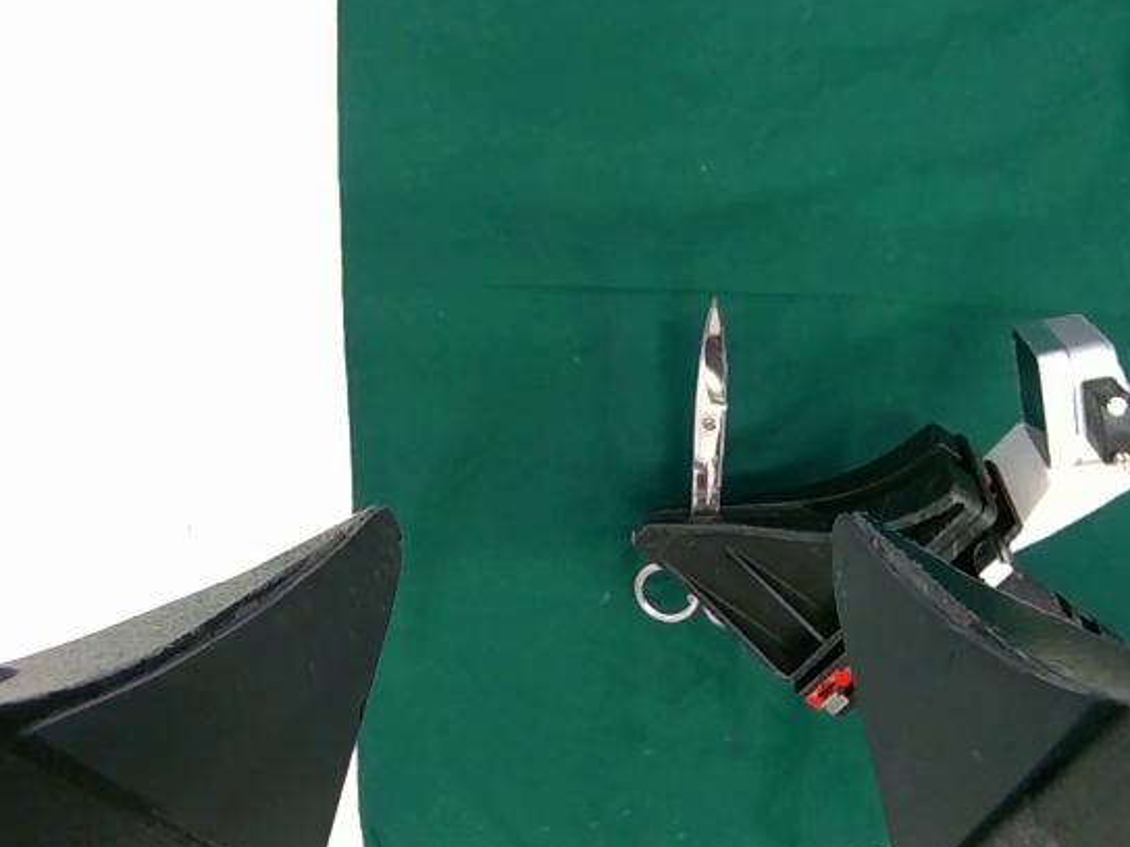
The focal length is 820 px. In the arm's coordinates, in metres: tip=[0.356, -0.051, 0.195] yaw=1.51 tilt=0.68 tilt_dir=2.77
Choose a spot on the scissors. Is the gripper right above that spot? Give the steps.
Scissors: at (712, 377)
Spot straight below the gripper: (526, 369)
Offset right in the image ≈ 0.064 m
Offset up in the image ≈ 0.000 m
Image right, in the arm's axes = (cos(yaw), sin(yaw)) = (cos(1.51), sin(1.51)) = (0.061, 0.998)
Image up, in the arm's axes = (-sin(yaw), cos(yaw)) = (-0.998, 0.061)
Move = offset right · image right + offset up · image up = 0.064 · (0.061, 0.998) + 0.000 · (-0.998, 0.061) = (0.004, 0.064) m
Target = tip + move = (0.356, -0.051) + (0.004, 0.064) = (0.360, 0.013) m
Distance to move = √(0.004² + 0.064²) = 0.064 m
Lined up (within 0.02 m)? 0.064 ≥ 0.02, so no
